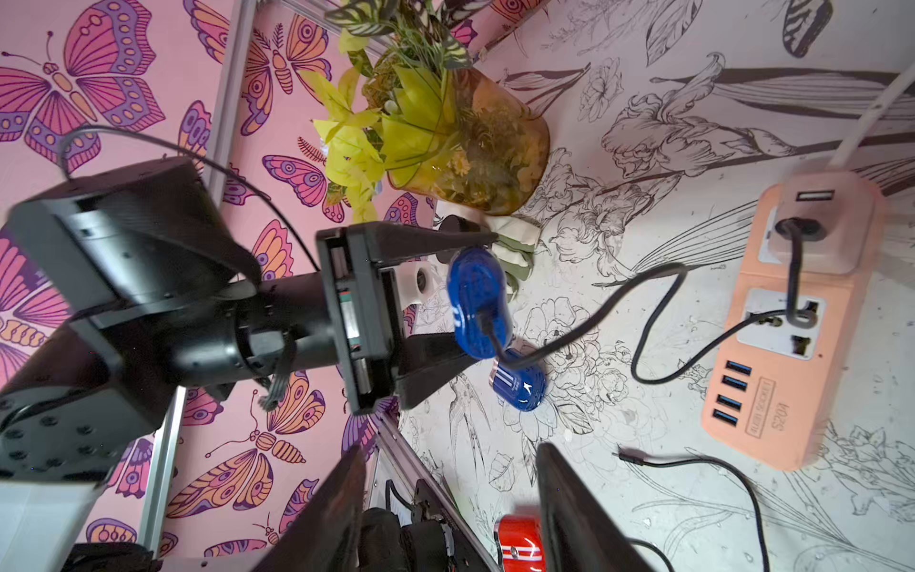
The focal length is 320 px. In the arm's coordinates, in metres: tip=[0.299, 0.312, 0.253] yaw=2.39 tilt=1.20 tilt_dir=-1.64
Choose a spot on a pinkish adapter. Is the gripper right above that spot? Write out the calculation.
Pinkish adapter: at (822, 237)
Where the gripper would land: (742, 435)
Offset right in the image ≈ 0.067 m
Offset up in the image ≈ 0.084 m
Image right, in the arm's axes = (cos(yaw), sin(yaw)) = (cos(2.39), sin(2.39)) = (-0.731, 0.683)
Image up, in the arm's axes = (-sin(yaw), cos(yaw)) = (-0.683, -0.731)
Move = offset right × image right + offset up × image up = 0.067 × (-0.731, 0.683) + 0.084 × (-0.683, -0.731) = (-0.106, -0.016) m
New position = tip + move = (0.299, 0.312) + (-0.106, -0.016) = (0.193, 0.296) m
Distance to move = √((-0.106)² + (-0.016)²) = 0.107 m
Lined up (within 0.02 m)? 0.107 ≥ 0.02, so no
